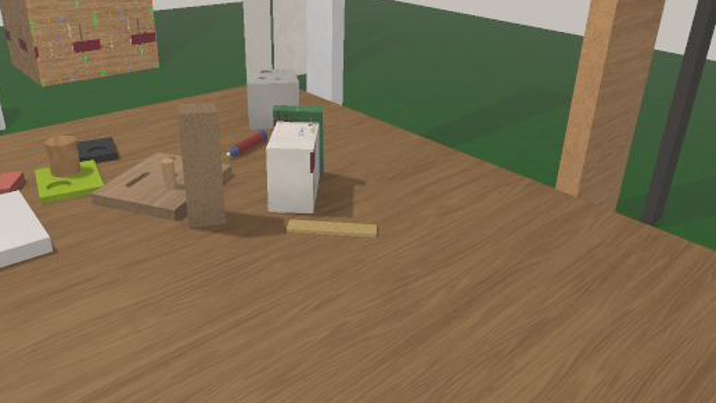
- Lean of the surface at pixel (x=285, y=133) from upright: 90°
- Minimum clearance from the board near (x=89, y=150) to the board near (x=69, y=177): 0.9 centimeters
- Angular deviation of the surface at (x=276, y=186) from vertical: 0°
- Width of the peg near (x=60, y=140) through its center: 3.7 centimeters
